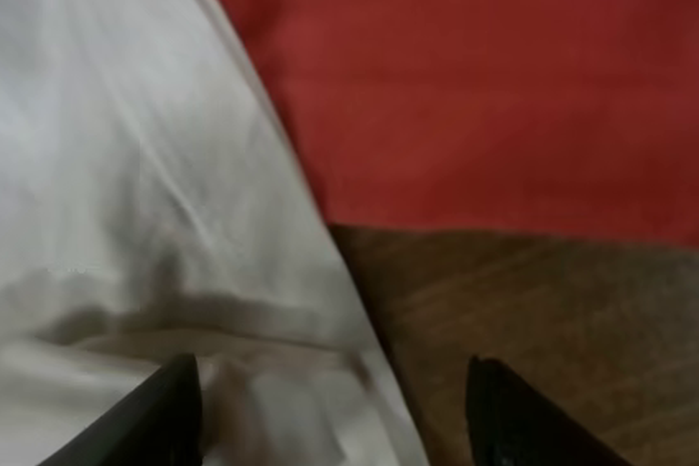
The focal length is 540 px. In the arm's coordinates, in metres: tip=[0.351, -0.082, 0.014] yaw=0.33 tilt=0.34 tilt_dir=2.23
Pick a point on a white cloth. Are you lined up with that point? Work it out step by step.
White cloth: at (74, 228)
Spot straight below the gripper: (358, 327)
Offset right in the image ≈ -0.069 m
Offset up in the image ≈ 0.020 m
Image right, in the arm's axes = (cos(yaw), sin(yaw)) = (cos(0.33), sin(0.33)) = (0.946, 0.324)
Image up, in the arm's axes = (-sin(yaw), cos(yaw)) = (-0.324, 0.946)
Move = offset right × image right + offset up × image up = -0.069 × (0.946, 0.324) + 0.020 × (-0.324, 0.946) = (-0.072, -0.003) m
New position = tip + move = (0.351, -0.082) + (-0.072, -0.003) = (0.279, -0.085) m
Distance to move = √((-0.072)² + (-0.003)²) = 0.072 m
Lined up (within 0.02 m)? 0.072 ≥ 0.02, so no
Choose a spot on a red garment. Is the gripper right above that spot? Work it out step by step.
Red garment: at (571, 61)
Spot straight below the gripper: (358, 327)
Offset right in the image ≈ 0.042 m
Offset up in the image ≈ 0.058 m
Image right, in the arm's axes = (cos(yaw), sin(yaw)) = (cos(0.33), sin(0.33)) = (0.946, 0.324)
Image up, in the arm's axes = (-sin(yaw), cos(yaw)) = (-0.324, 0.946)
Move = offset right × image right + offset up × image up = 0.042 × (0.946, 0.324) + 0.058 × (-0.324, 0.946) = (0.021, 0.068) m
New position = tip + move = (0.351, -0.082) + (0.021, 0.068) = (0.372, -0.014) m
Distance to move = √(0.021² + 0.068²) = 0.071 m
Lined up (within 0.02 m)? 0.071 ≥ 0.02, so no
